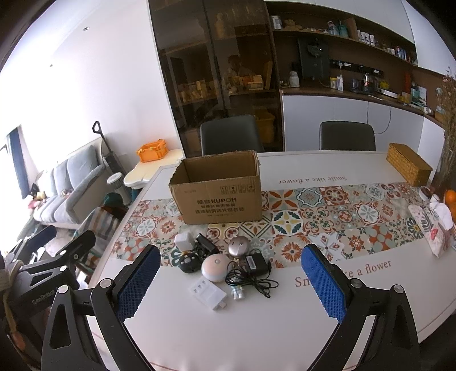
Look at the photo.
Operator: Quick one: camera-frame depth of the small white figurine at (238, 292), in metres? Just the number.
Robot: 0.323
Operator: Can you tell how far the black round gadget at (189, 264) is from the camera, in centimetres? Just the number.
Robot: 38.5
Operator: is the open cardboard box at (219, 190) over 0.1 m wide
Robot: yes
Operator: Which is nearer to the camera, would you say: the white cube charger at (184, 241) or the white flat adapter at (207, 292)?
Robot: white flat adapter
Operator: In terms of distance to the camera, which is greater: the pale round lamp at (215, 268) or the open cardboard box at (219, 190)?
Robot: open cardboard box
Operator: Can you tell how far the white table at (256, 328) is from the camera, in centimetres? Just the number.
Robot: 26.9
